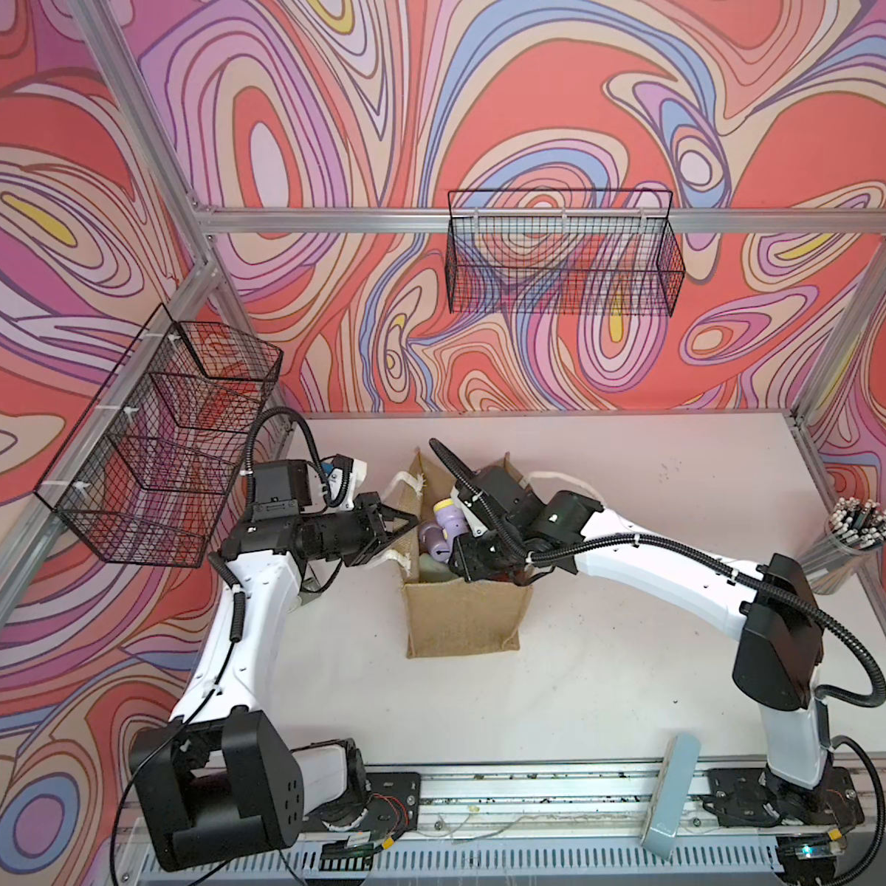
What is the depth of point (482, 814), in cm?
74.5
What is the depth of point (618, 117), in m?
0.82
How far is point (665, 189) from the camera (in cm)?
89.5
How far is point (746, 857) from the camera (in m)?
0.71
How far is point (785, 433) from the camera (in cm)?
120.9
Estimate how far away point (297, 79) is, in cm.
77.6
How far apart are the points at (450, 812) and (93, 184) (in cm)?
97.0
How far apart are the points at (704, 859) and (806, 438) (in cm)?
89.2
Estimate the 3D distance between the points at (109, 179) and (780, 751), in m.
1.13
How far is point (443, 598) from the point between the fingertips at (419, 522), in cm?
12.1
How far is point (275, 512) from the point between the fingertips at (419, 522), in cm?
21.1
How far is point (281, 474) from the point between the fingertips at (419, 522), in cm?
21.4
